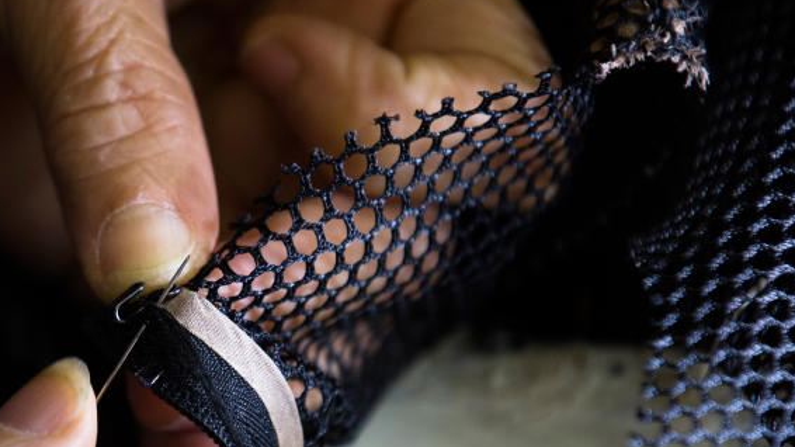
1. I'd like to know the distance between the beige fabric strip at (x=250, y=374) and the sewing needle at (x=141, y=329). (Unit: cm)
roughly 1.7 cm
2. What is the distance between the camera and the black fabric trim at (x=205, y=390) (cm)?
roughly 21.5 cm
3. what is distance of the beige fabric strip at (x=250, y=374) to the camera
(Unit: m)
roughly 0.219 m
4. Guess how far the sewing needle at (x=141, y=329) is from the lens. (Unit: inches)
roughly 8.6 in
